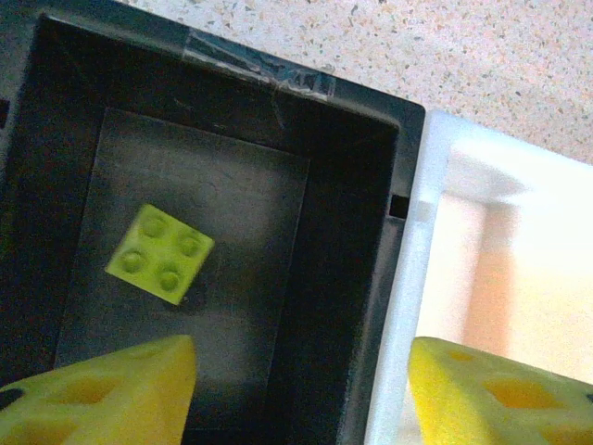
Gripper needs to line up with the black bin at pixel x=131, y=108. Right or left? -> Left
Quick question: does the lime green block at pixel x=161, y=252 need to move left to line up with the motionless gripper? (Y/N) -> N
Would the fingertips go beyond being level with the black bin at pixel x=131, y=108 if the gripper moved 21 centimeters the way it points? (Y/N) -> Y
